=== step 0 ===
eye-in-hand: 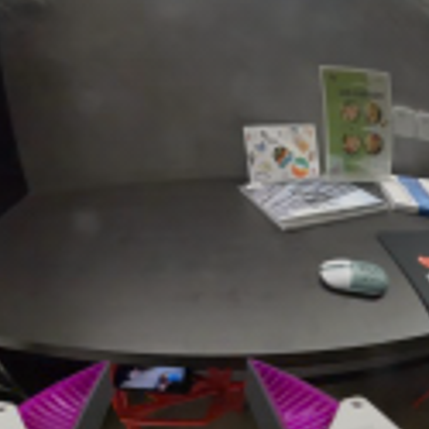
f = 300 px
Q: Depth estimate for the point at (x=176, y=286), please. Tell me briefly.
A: The scene depth at the point at (x=176, y=286) is 0.418 m.
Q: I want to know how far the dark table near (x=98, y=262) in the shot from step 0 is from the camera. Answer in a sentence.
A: The dark table near (x=98, y=262) in the shot from step 0 sits 0.480 m from the camera.
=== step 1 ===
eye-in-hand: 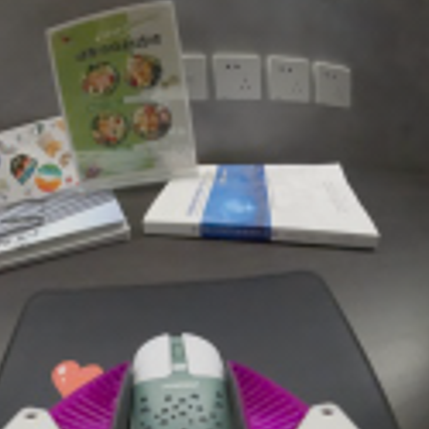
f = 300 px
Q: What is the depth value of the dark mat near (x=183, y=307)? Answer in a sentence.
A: The distance between the lens and the dark mat near (x=183, y=307) is 0.257 m.
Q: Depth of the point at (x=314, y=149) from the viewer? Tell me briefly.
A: The scene depth at the point at (x=314, y=149) is 0.609 m.
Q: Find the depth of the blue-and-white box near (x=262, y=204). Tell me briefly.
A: The blue-and-white box near (x=262, y=204) sits 0.403 m from the camera.
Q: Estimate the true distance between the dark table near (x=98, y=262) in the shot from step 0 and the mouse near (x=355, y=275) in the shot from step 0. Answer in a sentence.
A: In the real scene, the dark table near (x=98, y=262) in the shot from step 0 and the mouse near (x=355, y=275) in the shot from step 0 are separated by 0.409 m, point to point.
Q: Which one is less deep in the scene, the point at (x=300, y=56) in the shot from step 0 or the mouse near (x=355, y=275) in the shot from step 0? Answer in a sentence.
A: For the point at (x=300, y=56) in the shot from step 0 versus the mouse near (x=355, y=275) in the shot from step 0, closer to the camera is the mouse near (x=355, y=275) in the shot from step 0.
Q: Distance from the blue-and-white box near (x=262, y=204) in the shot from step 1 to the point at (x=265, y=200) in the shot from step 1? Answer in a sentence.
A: The distance from the point at (x=265, y=200) in the shot from step 1 to the blue-and-white box near (x=262, y=204) in the shot from step 1 is 0.013 m.
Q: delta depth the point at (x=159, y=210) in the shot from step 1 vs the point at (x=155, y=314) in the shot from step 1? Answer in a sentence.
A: Relative to the point at (x=155, y=314) in the shot from step 1, the point at (x=159, y=210) in the shot from step 1 is further back by 0.143 m.
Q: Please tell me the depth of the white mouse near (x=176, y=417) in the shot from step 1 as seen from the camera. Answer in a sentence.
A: The scene depth at the white mouse near (x=176, y=417) in the shot from step 1 is 0.114 m.
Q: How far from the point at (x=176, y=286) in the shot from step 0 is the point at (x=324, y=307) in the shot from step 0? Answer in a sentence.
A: Going straight from the point at (x=324, y=307) in the shot from step 0 to the point at (x=176, y=286) in the shot from step 0 covers 0.208 m.
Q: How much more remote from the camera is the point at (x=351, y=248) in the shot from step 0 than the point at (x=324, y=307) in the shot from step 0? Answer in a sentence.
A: Depth-wise, the point at (x=351, y=248) in the shot from step 0 exceeds the point at (x=324, y=307) in the shot from step 0 by 0.127 m.
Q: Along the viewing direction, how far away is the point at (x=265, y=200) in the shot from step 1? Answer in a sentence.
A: The distance from the camera to the point at (x=265, y=200) in the shot from step 1 is 0.412 m.
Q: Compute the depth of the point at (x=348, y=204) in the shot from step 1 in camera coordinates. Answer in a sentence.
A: The camera sees the point at (x=348, y=204) in the shot from step 1 at a depth of 0.406 m.
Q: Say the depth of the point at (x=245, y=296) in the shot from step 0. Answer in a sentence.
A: The camera sees the point at (x=245, y=296) in the shot from step 0 at a depth of 0.393 m.
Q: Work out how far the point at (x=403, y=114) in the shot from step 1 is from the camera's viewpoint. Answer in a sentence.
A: The distance from the camera to the point at (x=403, y=114) in the shot from step 1 is 0.593 m.
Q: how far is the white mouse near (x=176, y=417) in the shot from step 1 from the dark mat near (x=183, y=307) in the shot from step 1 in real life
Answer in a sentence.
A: Between the dark mat near (x=183, y=307) in the shot from step 1 and the white mouse near (x=176, y=417) in the shot from step 1, the distance is 0.144 m.
